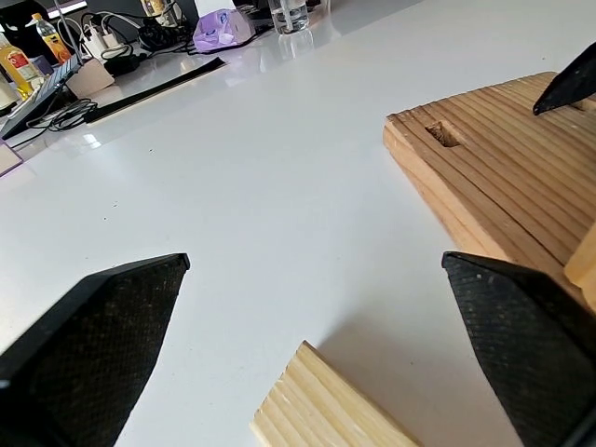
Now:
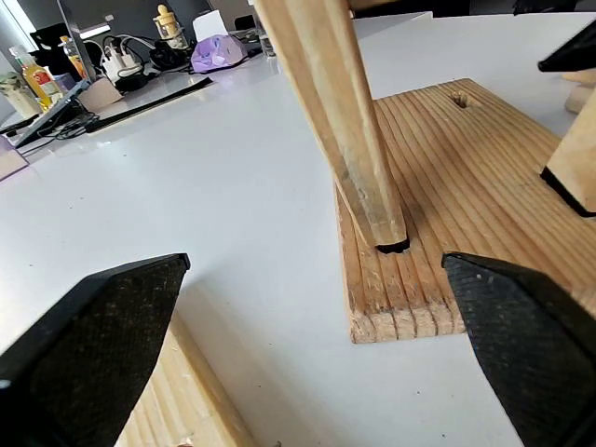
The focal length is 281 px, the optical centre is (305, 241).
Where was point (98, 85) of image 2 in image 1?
[88, 67]
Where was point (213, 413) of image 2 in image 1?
out of view
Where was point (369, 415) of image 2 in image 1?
out of view
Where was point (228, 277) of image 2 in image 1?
[369, 315]
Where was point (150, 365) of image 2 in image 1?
on the gripper
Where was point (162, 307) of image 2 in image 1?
on the gripper
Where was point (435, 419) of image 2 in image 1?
out of view
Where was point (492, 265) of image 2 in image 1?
on the gripper
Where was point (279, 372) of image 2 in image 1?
out of view
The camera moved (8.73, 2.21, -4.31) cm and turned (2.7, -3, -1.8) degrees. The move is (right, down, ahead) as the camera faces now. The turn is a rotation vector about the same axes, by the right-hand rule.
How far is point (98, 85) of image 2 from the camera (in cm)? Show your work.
Same point in image 1: (88, 67)
Lens distortion: small
Without the rotation = (88, 67) rotated by (-2.7, 3, 1.8) degrees = (121, 85)
Shift in x = 121 − 98 = 23 px
Pixels from centre = 121 − 305 = -184 px
Depth = (focal length × move right − pixels from centre × move ahead) ÷ shift = (281 × 8.73 − (-184) × (-4.31)) ÷ 23 = (2453.13 − 793.04) ÷ 23 = 1660.09 ÷ 23 = 72.2 cm
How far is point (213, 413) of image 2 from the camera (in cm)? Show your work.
Same point in image 1: out of view, so can't triangulate
Estimated depth ≈ 10.4 cm
